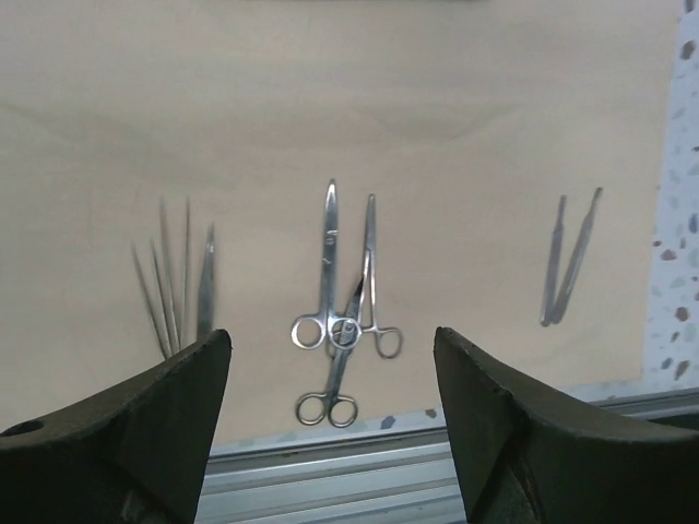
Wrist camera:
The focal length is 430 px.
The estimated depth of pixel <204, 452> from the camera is 12.2 cm.
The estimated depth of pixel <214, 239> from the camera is 31.5 cm.
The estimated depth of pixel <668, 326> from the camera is 46.4 cm.
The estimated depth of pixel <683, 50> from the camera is 40.6 cm.
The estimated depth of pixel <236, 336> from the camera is 33.2 cm.
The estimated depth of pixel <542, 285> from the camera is 40.4 cm.
